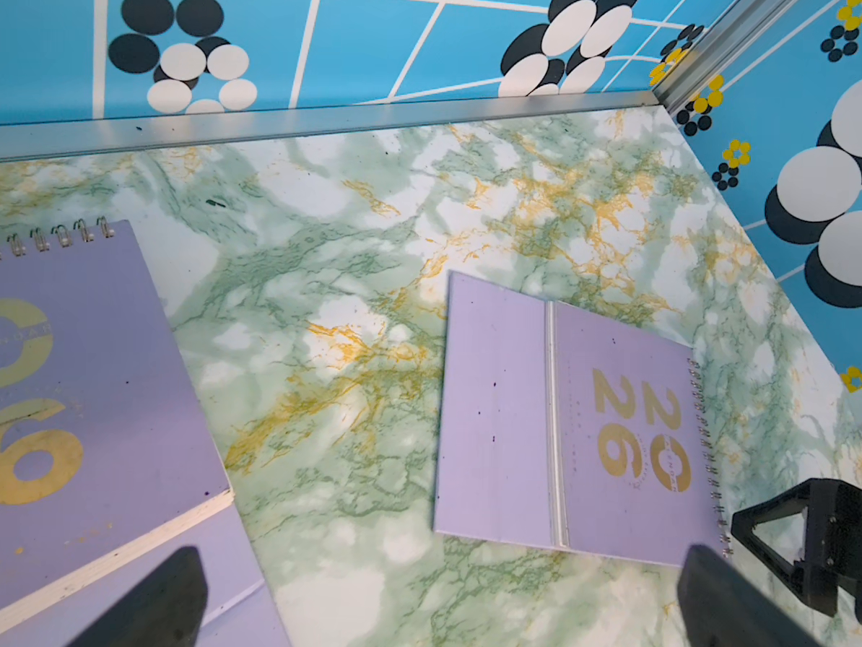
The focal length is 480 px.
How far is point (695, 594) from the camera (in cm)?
9.0
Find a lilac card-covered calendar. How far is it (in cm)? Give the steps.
Location: (576, 463)
Edges: (571, 549), (602, 316)
Apparent size = √((602 − 571)² + (549 − 316)²) = 235 px
Actual size ≈ 16.1 cm
Distance = focal length × actual size / apparent size = 480 × 16.1 / 235 = 32.9 cm
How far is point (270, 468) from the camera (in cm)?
23.2
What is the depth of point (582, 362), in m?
0.350
